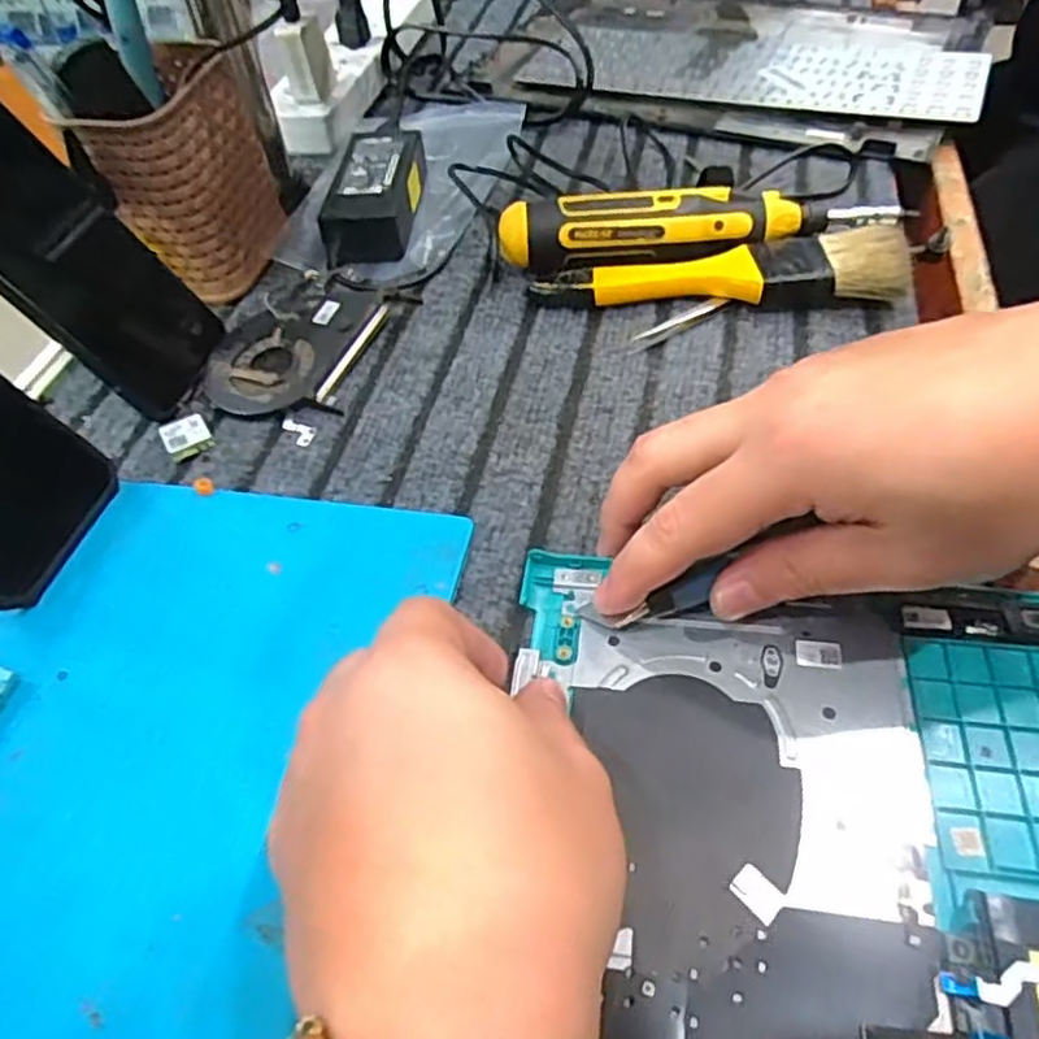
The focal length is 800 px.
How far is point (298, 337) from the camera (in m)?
0.413
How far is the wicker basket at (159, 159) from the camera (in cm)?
44.5
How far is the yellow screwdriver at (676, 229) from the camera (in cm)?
43.5
